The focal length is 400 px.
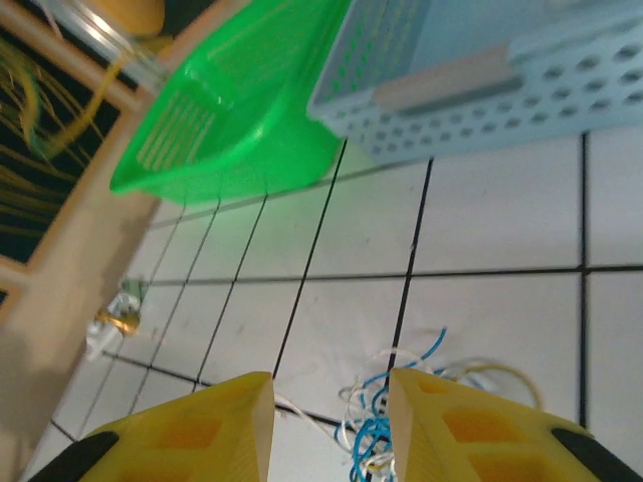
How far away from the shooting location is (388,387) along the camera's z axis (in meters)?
0.231

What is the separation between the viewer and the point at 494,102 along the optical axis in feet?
0.737

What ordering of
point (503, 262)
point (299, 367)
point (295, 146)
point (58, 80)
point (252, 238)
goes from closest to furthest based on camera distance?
point (503, 262) < point (299, 367) < point (295, 146) < point (252, 238) < point (58, 80)

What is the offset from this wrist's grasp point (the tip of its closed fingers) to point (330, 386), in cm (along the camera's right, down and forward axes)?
(0.4, 5.9, 17.0)

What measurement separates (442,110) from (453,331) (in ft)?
0.435

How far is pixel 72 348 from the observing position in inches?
24.39

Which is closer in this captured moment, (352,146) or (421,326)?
(421,326)

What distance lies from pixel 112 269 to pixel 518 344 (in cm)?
65.7

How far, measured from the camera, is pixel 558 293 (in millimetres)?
198

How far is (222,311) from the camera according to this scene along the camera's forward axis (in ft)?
1.273

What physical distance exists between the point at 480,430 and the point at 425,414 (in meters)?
0.012

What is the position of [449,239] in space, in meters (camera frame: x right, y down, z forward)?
(0.083, -0.004, 0.256)

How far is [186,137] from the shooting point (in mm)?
607

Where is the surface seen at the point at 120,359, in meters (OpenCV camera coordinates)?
(-0.248, 0.142, 0.486)

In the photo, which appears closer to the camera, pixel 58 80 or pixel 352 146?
pixel 352 146

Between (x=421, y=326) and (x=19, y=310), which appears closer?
(x=421, y=326)

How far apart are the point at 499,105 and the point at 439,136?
48 mm

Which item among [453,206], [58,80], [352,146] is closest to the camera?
[453,206]

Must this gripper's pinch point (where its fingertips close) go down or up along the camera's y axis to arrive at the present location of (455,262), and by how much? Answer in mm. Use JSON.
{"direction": "up", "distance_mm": 24}

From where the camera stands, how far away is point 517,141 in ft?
0.823

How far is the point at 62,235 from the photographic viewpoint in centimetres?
62.5

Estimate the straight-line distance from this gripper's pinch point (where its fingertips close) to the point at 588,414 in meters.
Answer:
0.140

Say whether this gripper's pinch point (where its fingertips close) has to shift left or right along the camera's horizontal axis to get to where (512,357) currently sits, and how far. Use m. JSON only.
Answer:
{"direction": "right", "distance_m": 0.094}

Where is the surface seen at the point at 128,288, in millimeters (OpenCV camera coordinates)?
(-260, 59, 532)

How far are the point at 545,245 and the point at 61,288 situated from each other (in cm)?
66.9

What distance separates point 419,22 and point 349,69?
4.99 inches

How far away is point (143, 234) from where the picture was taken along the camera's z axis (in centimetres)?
64.8
